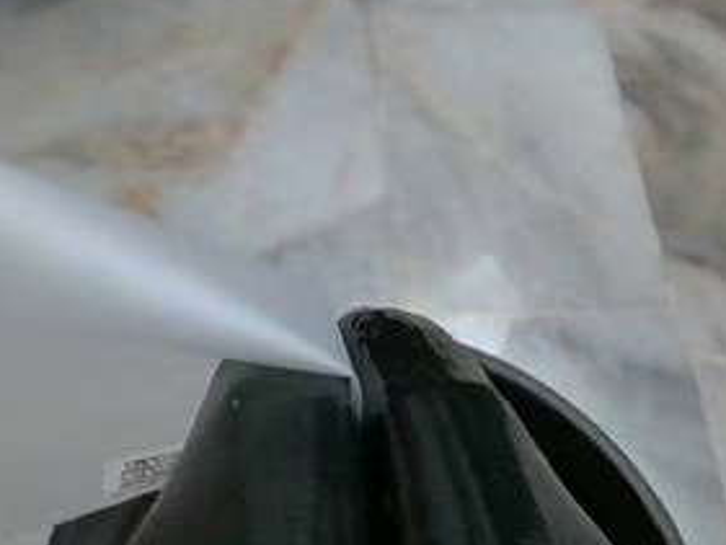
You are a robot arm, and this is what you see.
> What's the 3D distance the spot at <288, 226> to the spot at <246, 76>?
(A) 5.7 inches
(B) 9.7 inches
(A)
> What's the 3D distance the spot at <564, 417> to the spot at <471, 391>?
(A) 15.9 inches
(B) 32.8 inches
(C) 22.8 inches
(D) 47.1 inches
(A)
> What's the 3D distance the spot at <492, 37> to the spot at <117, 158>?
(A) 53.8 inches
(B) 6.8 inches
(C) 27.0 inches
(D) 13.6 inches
(D)
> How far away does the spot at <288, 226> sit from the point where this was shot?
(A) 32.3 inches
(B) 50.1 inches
(A)
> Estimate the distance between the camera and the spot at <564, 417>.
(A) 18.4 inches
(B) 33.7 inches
(A)
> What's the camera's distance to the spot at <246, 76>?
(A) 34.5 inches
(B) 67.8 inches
(A)
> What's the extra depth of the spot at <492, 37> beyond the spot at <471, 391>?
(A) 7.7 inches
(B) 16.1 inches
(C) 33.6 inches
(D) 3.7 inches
(C)
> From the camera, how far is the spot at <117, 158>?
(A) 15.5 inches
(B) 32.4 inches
(B)
